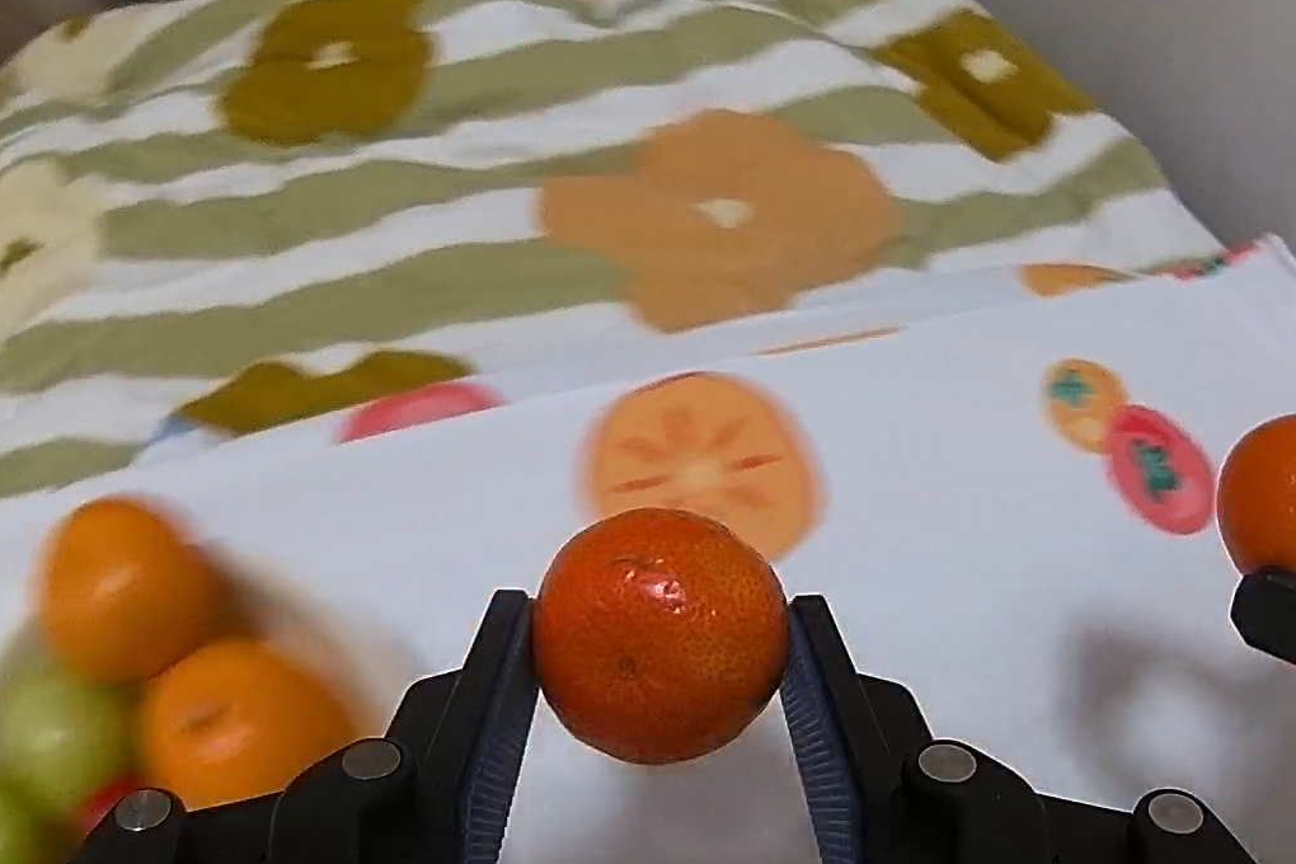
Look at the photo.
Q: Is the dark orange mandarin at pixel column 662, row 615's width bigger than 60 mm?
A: Nope
